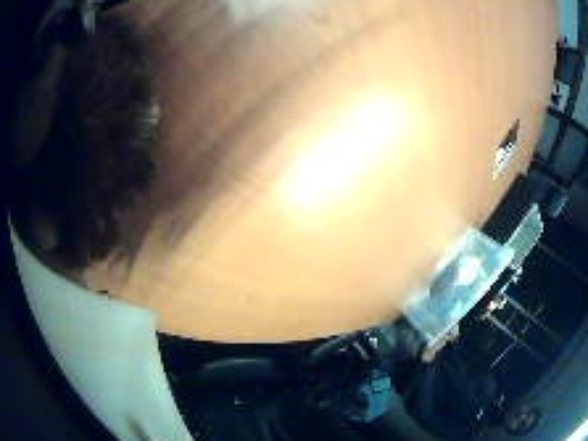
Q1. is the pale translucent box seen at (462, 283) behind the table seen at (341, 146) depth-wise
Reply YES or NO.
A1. YES

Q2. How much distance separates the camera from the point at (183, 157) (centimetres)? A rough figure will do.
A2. 12

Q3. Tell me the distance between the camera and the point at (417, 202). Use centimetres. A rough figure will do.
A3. 25

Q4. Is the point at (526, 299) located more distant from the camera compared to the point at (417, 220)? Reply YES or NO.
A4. YES

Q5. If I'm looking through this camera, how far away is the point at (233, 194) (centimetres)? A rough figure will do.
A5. 15

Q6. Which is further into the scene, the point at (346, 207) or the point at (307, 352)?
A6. point at (307, 352)

